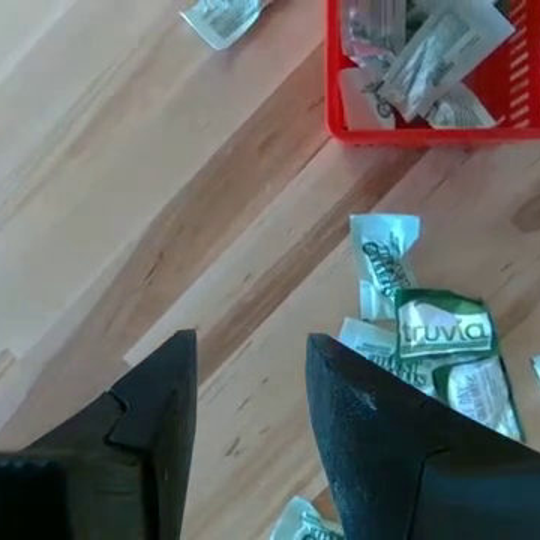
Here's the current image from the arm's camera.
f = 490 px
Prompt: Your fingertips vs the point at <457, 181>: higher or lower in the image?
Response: Lower.

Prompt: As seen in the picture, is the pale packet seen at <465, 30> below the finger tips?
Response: No.

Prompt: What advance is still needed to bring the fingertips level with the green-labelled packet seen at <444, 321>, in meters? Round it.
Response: 0.14 meters.

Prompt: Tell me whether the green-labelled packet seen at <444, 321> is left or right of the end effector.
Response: Right.

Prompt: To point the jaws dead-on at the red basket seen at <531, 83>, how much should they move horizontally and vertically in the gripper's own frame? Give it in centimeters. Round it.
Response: Right by 15 centimeters, then up by 6 centimeters.

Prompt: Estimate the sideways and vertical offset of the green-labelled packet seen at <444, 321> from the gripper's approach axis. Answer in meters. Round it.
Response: Right by 0.11 meters, then down by 0.06 meters.

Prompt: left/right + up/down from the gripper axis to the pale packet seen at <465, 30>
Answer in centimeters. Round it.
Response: Right by 11 centimeters, then up by 9 centimeters.

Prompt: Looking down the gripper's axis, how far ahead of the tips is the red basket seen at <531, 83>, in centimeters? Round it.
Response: 17 centimeters.

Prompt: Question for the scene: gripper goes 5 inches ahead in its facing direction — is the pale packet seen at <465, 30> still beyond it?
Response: Yes.

